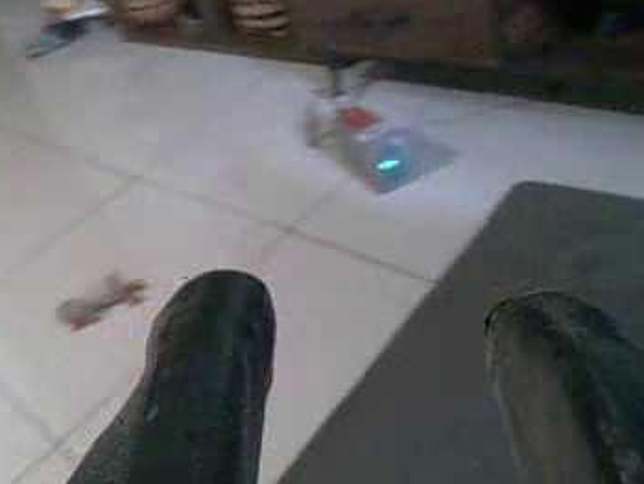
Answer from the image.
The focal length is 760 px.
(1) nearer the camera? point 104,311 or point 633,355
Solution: point 633,355
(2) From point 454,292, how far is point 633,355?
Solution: around 0.56 meters
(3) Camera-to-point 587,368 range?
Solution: around 0.08 meters
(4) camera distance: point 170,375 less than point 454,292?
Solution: yes
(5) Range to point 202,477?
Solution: around 0.06 meters
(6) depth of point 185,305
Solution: around 0.09 meters
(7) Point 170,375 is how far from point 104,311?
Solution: around 1.35 meters
